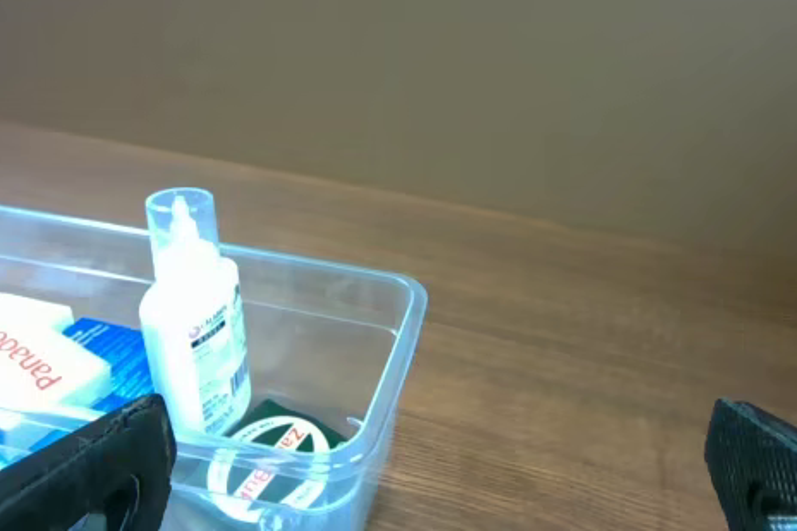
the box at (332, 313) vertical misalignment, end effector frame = down 11.0 centimetres
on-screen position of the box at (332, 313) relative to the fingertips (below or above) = above
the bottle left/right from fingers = left 12.6 centimetres
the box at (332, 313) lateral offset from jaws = left 7.1 centimetres
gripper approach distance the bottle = 15.0 centimetres
